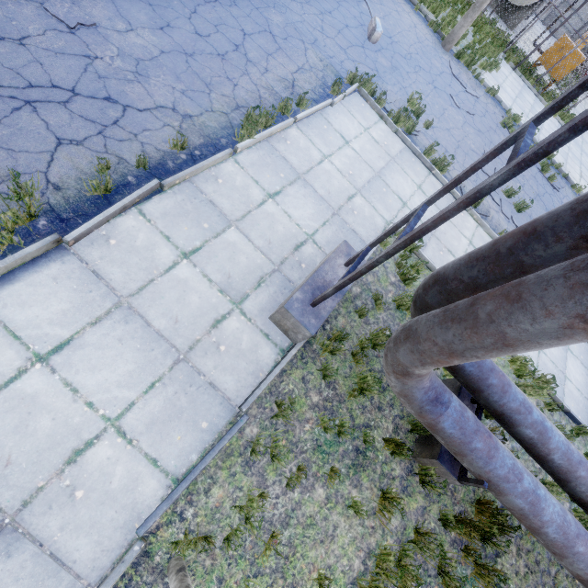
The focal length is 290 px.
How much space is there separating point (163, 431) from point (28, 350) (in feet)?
5.44

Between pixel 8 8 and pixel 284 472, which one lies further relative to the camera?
pixel 8 8

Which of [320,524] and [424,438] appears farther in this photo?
[424,438]

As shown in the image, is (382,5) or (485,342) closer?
(485,342)

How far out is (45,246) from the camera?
3414 millimetres

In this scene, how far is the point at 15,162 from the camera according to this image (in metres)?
3.69

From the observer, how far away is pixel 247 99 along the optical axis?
5992 millimetres

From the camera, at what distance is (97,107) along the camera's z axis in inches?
176

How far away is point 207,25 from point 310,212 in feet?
15.6

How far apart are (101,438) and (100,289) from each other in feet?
5.50

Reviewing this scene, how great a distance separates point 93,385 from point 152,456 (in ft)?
3.34

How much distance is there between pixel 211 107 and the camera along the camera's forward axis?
5.48 metres

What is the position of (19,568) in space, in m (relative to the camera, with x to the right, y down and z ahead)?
(-2.36, 2.36, 2.53)

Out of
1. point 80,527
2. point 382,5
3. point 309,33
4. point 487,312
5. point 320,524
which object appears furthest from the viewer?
point 382,5

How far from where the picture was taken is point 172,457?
3307 millimetres

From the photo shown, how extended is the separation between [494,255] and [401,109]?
6.73 m

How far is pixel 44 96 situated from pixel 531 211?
1342 centimetres

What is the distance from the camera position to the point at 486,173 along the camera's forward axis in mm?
9773

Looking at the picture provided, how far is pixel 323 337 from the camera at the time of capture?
4.75 metres

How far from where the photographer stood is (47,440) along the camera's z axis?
2914 millimetres

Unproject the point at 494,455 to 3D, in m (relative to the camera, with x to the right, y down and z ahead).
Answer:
(2.53, 2.03, 3.70)

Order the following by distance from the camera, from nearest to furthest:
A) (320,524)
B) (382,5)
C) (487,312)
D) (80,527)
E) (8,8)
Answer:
(487,312)
(80,527)
(320,524)
(8,8)
(382,5)

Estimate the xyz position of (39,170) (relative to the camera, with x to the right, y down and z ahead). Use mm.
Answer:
(-3267, -1589, 3781)
